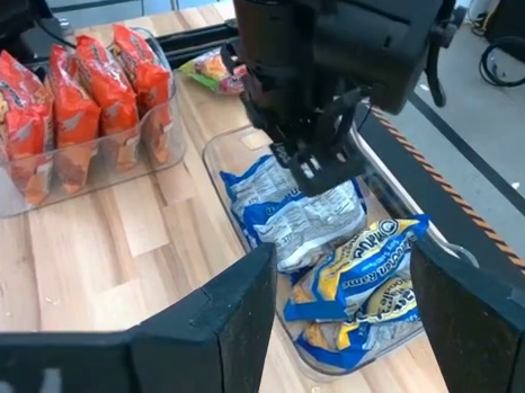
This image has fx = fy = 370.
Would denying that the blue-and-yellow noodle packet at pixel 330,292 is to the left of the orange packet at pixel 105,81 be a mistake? No
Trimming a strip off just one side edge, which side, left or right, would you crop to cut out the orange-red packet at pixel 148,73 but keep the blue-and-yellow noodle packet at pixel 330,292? Left
